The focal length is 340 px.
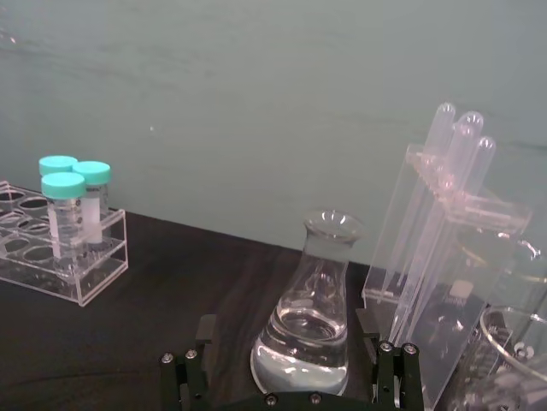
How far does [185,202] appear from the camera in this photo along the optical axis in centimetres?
80.7

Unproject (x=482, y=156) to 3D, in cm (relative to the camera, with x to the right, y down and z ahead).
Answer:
(12.8, -3.0, 20.3)

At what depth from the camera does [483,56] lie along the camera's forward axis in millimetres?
574

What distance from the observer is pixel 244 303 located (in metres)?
0.366

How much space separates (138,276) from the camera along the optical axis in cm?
38.1

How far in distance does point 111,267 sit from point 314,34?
510 mm

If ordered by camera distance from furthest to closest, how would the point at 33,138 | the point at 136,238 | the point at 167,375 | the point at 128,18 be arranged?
the point at 33,138
the point at 128,18
the point at 136,238
the point at 167,375

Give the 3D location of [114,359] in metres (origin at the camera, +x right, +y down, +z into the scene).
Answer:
(-0.133, 0.128, 0.280)

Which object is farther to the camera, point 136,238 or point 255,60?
point 255,60

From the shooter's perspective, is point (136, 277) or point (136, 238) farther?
point (136, 238)

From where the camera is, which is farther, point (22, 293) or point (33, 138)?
point (33, 138)

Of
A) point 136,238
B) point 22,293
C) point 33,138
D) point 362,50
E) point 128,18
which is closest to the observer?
point 22,293

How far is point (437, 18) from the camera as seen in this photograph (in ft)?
1.853

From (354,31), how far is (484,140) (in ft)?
1.565

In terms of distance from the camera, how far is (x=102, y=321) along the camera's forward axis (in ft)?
1.032

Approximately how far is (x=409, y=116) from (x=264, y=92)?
28.1 cm

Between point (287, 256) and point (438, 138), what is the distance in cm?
24.8

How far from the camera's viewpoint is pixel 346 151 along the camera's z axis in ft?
2.220

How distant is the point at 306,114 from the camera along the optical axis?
2.175 feet

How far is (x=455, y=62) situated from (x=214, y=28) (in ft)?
1.447

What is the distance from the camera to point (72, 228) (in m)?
0.310

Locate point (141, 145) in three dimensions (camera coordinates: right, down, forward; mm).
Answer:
(-298, -140, 765)

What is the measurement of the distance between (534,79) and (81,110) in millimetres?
903
